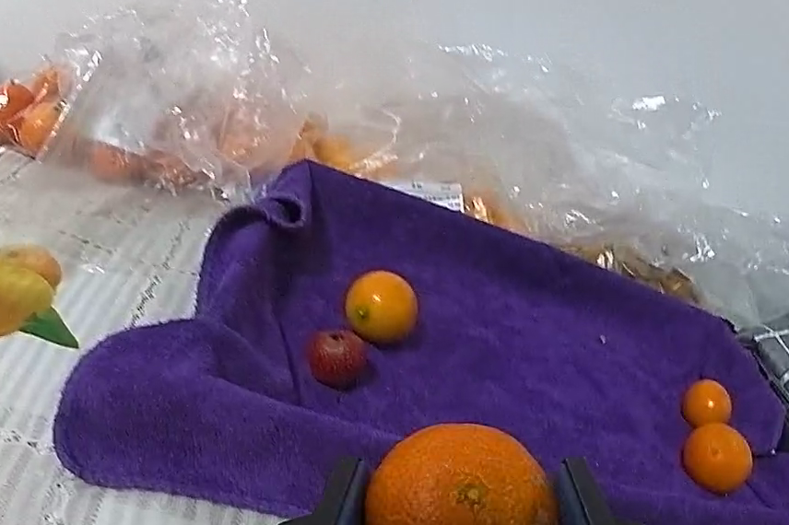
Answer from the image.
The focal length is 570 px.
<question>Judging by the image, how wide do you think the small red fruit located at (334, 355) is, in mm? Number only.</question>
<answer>24</answer>
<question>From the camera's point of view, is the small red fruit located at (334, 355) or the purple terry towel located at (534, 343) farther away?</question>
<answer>purple terry towel</answer>
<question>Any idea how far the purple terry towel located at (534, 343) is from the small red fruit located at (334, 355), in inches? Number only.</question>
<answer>5.6</answer>
